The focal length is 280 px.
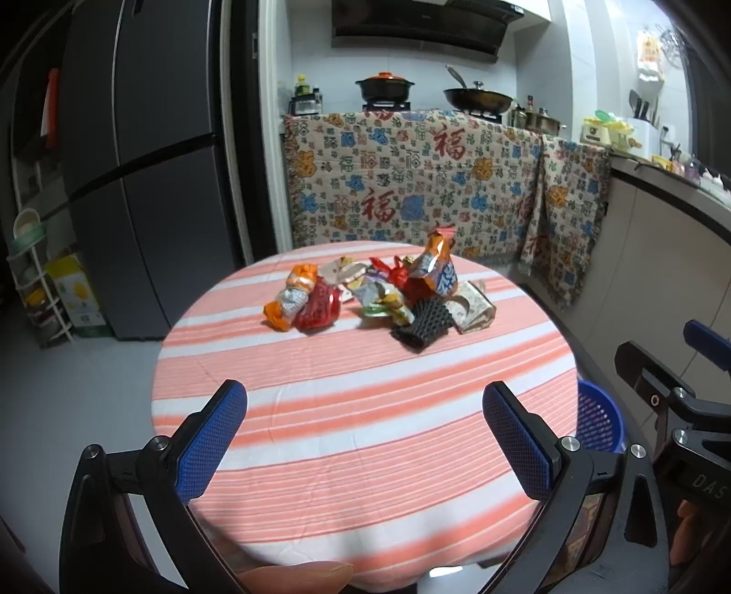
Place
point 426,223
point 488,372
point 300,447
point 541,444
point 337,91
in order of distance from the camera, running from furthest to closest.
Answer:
1. point 337,91
2. point 426,223
3. point 488,372
4. point 300,447
5. point 541,444

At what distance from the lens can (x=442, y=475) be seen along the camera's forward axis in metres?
0.244

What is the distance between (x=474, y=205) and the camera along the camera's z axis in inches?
37.35

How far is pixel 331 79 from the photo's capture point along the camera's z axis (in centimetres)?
126.4

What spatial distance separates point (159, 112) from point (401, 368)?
3.603ft

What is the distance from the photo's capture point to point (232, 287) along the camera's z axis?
50.0 cm

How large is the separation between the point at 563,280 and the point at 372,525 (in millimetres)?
1092

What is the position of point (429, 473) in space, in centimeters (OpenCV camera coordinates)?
(6.8, 16.0, 24.7)

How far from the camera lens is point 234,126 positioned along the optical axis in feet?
2.520

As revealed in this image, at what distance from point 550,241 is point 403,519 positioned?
1.126 meters

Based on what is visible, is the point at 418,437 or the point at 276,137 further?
the point at 276,137

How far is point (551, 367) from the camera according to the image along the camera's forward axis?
1.169 ft

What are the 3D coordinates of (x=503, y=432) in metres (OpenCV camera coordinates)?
(0.053, 0.045, 0.090)

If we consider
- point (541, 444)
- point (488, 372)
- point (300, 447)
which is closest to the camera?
point (541, 444)

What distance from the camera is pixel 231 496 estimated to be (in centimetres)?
22.0

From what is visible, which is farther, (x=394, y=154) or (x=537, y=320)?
(x=394, y=154)

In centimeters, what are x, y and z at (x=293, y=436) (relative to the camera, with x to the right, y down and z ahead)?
(-7.0, 13.3, 28.2)

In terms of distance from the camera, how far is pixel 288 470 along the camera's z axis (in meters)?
0.250

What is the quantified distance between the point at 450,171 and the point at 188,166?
0.886m

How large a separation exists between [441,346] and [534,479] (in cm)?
34.6

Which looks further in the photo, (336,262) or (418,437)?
(336,262)

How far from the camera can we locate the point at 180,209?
81.0cm

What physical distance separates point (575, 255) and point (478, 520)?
1015mm
